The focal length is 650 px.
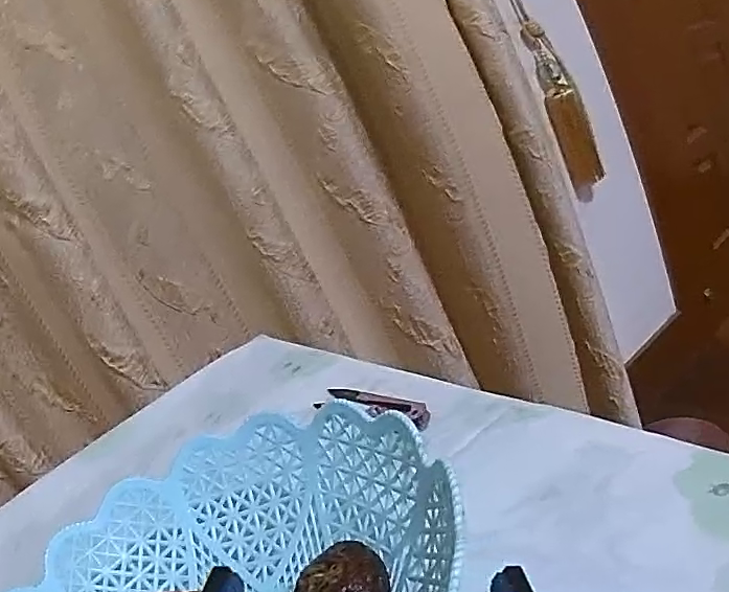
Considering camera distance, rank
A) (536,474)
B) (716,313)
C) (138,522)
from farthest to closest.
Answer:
(716,313) → (138,522) → (536,474)

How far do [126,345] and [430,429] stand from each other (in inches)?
17.51

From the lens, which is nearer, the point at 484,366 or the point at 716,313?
the point at 484,366

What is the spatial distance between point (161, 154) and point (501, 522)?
65.7 centimetres

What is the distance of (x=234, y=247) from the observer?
78.8 centimetres

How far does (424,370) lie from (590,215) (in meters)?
0.573

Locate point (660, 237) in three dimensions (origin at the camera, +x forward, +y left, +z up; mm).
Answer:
(1383, -681, 158)

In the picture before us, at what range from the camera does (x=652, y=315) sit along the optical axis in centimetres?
137.5

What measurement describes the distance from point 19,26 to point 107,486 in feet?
1.886

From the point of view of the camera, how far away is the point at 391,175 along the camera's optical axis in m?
0.883

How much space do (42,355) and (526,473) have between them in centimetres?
63.2

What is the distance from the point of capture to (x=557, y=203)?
91.7cm

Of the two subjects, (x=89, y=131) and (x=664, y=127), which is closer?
(x=89, y=131)

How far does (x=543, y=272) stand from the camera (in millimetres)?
929

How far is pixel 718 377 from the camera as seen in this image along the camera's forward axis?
1409 mm

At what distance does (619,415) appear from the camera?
3.405 feet

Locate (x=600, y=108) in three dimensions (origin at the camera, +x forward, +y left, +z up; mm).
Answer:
(1251, -486, 410)

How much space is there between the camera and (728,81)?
61.50 inches

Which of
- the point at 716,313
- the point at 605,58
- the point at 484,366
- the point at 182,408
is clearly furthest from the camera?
the point at 716,313

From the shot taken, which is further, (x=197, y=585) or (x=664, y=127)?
(x=664, y=127)

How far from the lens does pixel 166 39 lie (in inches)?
26.89

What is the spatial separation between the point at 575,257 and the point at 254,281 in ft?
1.566

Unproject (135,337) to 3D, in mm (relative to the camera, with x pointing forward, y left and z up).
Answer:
(672, 249, -39)
